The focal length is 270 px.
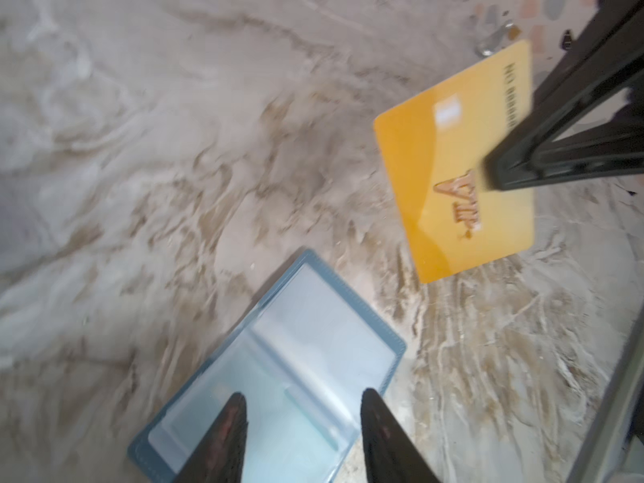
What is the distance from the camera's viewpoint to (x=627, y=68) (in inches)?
3.75

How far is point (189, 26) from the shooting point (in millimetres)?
264

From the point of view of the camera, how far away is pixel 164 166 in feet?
0.653

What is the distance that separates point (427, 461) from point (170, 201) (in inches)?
9.88

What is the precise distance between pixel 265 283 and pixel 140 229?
0.091 m

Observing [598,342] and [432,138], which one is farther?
[598,342]

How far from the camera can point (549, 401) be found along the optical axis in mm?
251

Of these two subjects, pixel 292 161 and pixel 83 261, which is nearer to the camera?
pixel 83 261

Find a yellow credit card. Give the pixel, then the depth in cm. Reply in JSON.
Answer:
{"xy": [453, 176], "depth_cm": 12.0}

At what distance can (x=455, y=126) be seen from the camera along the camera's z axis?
0.362 ft

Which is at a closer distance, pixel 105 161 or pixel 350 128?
pixel 105 161

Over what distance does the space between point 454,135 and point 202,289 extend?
16.3 centimetres

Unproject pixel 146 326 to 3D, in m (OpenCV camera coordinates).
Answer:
(-0.107, 0.048, 0.157)

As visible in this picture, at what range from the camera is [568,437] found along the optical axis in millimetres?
244

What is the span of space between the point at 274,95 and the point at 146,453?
0.910ft

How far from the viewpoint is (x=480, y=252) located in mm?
139

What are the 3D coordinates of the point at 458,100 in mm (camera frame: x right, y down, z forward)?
(50, -49, 106)

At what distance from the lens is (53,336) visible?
138mm
